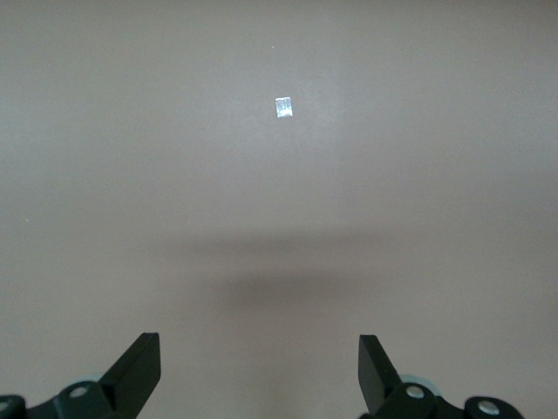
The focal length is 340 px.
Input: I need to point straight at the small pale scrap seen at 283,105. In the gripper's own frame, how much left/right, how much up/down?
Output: right by 13 mm, then up by 199 mm
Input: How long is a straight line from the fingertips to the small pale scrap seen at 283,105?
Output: 434 mm
